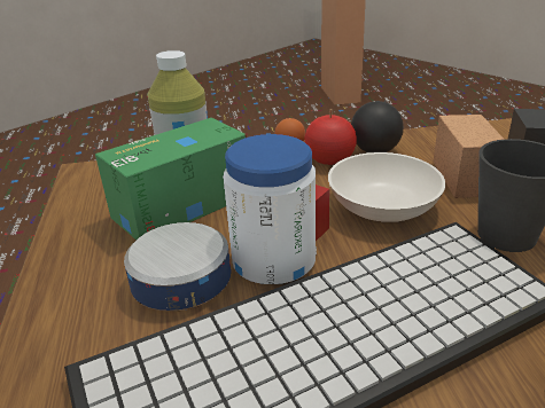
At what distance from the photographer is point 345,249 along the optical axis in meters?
0.485

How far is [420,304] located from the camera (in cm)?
39.2

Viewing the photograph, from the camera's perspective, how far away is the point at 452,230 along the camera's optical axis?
47.3 centimetres

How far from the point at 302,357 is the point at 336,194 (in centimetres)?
19.8

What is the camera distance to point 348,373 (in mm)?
341

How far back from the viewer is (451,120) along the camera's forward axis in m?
0.581

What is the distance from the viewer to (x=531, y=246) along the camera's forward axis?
1.536ft

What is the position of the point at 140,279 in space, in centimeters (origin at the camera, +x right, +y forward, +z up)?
(-10.2, 41.4, -5.9)

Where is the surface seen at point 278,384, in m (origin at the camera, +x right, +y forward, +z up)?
(0.004, 0.337, -0.118)

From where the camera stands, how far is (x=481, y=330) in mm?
368

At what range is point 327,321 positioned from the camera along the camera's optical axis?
0.383m

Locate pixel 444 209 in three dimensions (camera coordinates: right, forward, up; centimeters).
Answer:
(18.4, 53.6, -0.6)

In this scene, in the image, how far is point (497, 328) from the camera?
1.213 ft
